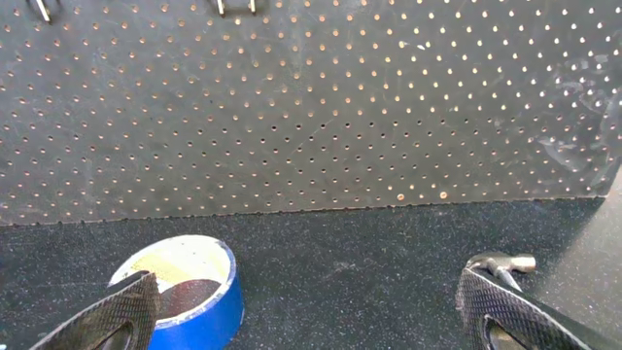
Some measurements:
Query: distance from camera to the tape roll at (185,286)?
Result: About 28.9 centimetres.
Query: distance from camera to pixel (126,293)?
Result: About 8.1 centimetres.
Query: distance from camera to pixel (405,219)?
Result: About 35.6 centimetres.
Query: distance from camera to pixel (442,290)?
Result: About 27.3 centimetres.
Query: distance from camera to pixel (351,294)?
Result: About 27.4 centimetres.
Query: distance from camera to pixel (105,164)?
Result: About 34.7 centimetres.
